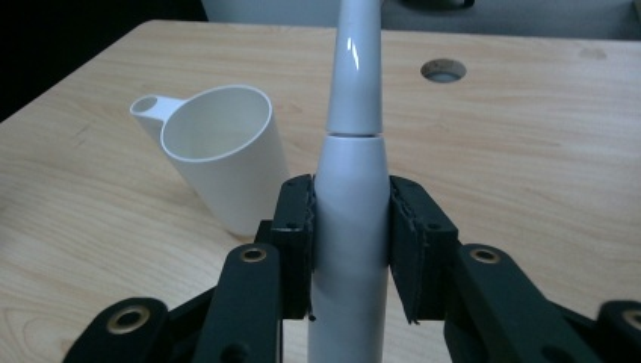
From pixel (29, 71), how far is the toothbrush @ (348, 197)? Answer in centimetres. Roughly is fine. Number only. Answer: 138
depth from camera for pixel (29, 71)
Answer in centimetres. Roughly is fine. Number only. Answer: 104
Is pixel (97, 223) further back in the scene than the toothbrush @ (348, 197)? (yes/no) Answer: Yes
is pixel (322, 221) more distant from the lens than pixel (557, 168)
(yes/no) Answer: No
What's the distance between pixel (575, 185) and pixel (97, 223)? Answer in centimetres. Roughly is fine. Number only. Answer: 41
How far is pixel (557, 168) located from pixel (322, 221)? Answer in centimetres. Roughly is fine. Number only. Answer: 26
